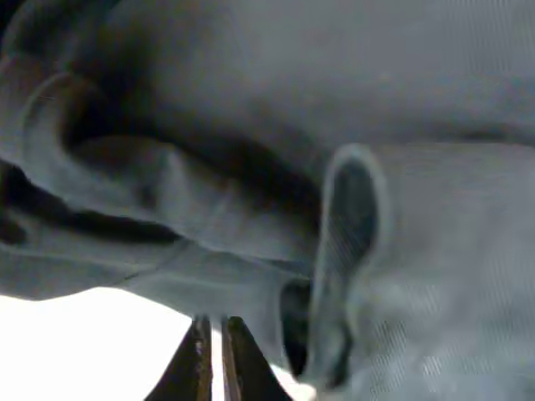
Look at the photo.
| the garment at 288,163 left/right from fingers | Right: 2.2 centimetres. |
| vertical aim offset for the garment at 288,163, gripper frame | Up: 3.1 centimetres. |
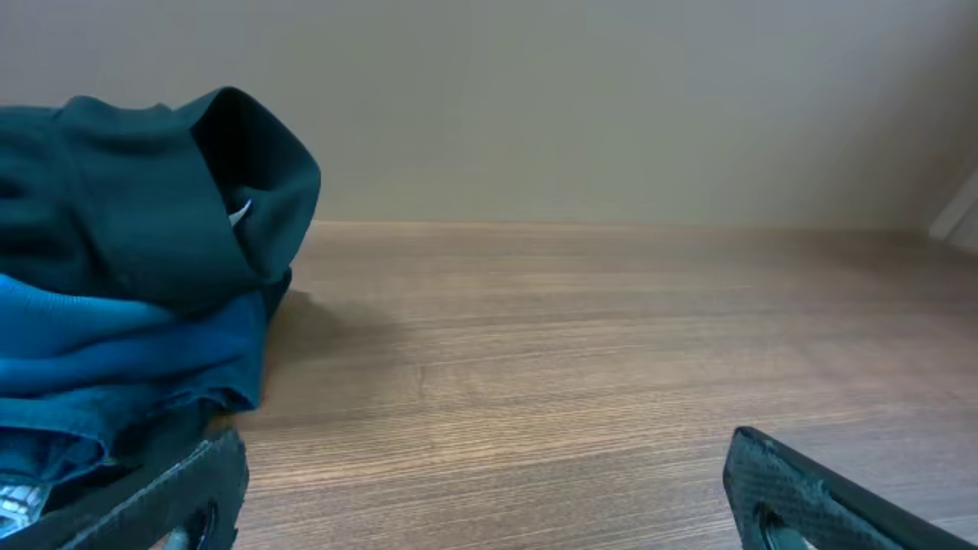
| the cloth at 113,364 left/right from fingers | Left: 18.4 centimetres. |
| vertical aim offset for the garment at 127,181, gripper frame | Up: 0.3 centimetres. |
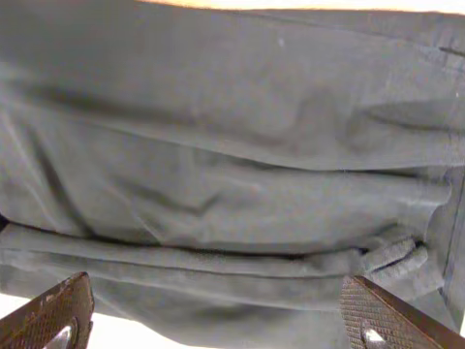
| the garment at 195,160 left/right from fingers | Left: 2.5 centimetres. |
